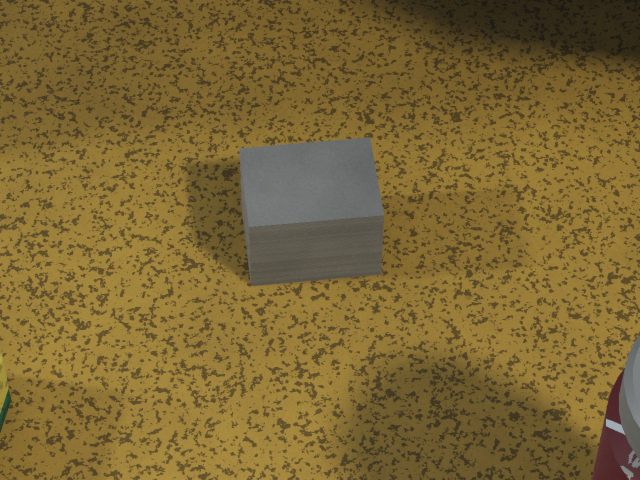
Prompt: Give me the depth of the block at x=311, y=211.
a) 659 mm
b) 1062 mm
Response: a

Prompt: How far is it from the surface at x=540, y=334 over to the surface at x=443, y=373?
a) 254 mm
b) 70 mm
c) 133 mm
d) 37 mm
Response: d

Prompt: Please tell me the depth of the surface at x=580, y=394 as seen from the camera.
a) 652 mm
b) 1069 mm
Response: a

Prompt: what depth is the surface at x=540, y=334 at
a) 667 mm
b) 347 mm
Response: a

Prompt: Camera distance of the surface at x=358, y=187?
a) 2965 mm
b) 1404 mm
c) 315 mm
d) 665 mm
Response: d

Prompt: Give me the depth of the surface at x=337, y=243.
a) 342 mm
b) 666 mm
Response: b

